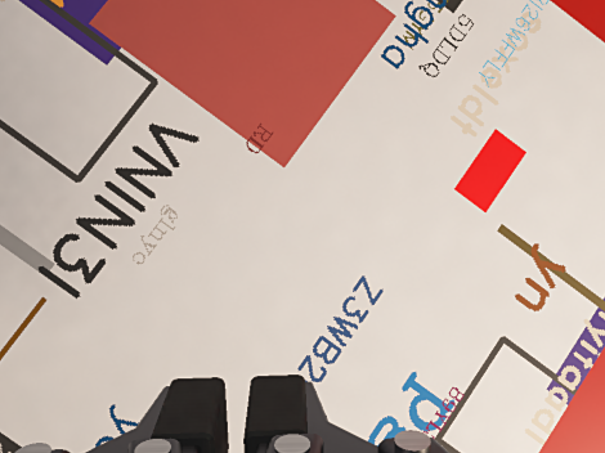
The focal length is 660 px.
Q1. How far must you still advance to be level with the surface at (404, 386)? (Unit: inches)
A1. Approx. 1.8 in.

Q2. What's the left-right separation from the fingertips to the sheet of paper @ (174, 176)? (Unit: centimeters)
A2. Left by 1.9 cm.

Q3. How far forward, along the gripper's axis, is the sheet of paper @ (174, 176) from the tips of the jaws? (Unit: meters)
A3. Approx. 0.054 m.

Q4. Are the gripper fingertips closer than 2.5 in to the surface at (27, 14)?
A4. No.

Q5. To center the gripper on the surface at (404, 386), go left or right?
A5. Right.

